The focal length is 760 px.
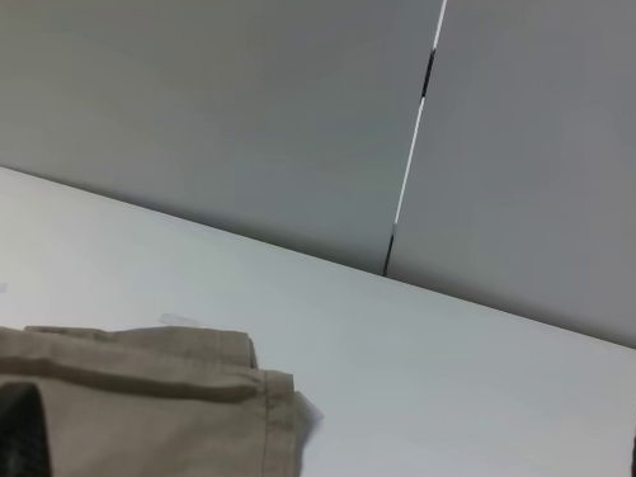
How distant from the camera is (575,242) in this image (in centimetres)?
62.3

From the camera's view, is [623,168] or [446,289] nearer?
[623,168]

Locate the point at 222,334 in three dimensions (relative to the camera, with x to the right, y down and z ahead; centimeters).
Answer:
(-7.6, 7.6, 60.8)

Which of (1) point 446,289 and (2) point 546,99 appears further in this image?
(1) point 446,289

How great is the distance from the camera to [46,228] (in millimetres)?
682

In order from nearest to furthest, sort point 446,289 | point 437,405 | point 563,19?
point 563,19, point 437,405, point 446,289

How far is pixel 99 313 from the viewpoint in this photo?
0.622 metres

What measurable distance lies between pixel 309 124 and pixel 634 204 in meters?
0.259

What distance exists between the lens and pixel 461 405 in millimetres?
603

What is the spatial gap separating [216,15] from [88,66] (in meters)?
0.140

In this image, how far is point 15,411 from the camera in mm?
106

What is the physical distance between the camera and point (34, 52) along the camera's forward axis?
2.177 ft

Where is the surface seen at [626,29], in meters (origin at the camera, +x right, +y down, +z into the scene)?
(0.200, -0.135, 0.502)

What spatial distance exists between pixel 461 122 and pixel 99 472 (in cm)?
35.8

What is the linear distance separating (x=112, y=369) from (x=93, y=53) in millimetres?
268

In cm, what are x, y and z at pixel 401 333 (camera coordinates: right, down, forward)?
(7.1, 8.0, 64.7)

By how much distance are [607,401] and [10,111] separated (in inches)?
23.04

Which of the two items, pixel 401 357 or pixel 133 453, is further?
pixel 401 357

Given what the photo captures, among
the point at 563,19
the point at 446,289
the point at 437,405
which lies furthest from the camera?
the point at 446,289

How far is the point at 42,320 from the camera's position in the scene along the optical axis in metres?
0.609

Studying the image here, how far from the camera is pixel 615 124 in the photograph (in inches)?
21.52

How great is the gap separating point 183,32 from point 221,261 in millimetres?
199

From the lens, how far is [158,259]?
2.205ft
